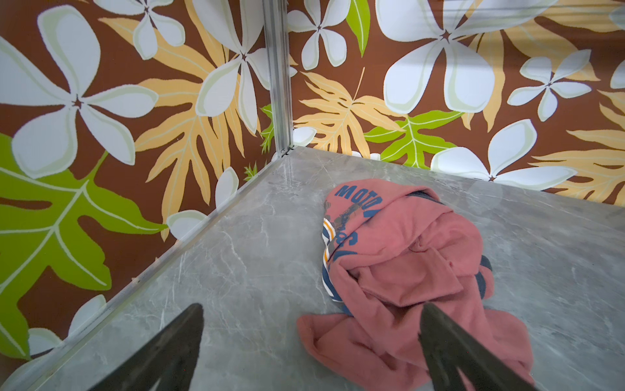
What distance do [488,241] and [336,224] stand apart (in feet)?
0.710

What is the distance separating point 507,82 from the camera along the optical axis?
37.1cm

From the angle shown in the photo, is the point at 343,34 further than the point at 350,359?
Yes

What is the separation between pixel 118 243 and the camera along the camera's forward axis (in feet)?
0.934

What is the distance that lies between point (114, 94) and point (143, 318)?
23.2 centimetres

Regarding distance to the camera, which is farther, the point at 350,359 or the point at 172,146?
the point at 172,146

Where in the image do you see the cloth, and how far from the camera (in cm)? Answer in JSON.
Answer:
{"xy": [405, 257], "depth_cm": 23.0}

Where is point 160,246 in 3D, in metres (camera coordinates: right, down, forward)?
(-0.236, 0.078, 0.342)

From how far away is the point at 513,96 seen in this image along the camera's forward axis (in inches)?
14.85

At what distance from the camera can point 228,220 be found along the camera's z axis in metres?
0.346

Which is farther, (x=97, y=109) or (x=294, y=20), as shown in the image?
(x=294, y=20)

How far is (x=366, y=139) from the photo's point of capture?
1.711ft

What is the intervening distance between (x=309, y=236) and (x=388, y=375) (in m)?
0.174

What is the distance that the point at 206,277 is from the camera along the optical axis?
0.268m

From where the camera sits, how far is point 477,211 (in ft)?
1.166

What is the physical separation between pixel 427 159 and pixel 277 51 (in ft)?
1.294

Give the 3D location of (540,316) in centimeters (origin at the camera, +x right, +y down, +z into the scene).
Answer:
(23.9, 12.0, 22.7)

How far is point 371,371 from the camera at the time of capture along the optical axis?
0.183m
